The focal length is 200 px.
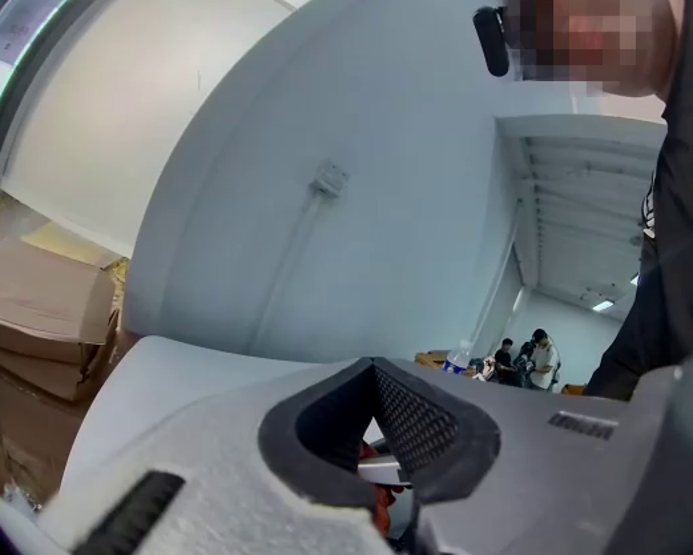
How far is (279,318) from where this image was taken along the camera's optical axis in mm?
568

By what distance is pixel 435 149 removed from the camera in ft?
2.18

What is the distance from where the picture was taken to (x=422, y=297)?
91.5cm

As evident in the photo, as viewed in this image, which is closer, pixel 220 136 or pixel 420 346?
pixel 220 136

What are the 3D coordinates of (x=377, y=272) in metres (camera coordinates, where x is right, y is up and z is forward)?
(0.109, 0.018, 0.708)

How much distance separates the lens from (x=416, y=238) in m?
0.77

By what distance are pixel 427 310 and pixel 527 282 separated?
3708 mm

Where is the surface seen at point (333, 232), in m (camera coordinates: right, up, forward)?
(-0.040, 0.131, 0.572)

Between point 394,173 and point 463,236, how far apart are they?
2.006ft

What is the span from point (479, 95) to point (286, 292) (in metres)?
1.35

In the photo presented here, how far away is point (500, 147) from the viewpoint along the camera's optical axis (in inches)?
37.22

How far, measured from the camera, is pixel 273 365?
454 mm

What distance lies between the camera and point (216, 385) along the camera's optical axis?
31.6 centimetres

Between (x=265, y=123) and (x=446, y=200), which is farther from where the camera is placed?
(x=446, y=200)

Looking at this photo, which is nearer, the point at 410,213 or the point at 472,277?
the point at 410,213

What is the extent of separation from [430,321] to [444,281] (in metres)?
0.24

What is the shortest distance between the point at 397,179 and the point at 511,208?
1.43 m

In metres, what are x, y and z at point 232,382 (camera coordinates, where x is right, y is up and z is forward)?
(-0.220, -0.201, 0.343)

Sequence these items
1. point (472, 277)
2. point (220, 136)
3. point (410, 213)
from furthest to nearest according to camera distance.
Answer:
point (472, 277)
point (410, 213)
point (220, 136)

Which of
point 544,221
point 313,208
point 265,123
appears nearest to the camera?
point 265,123

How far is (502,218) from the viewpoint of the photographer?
123.6cm

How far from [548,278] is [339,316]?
160.09 inches

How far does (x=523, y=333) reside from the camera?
311.5 cm
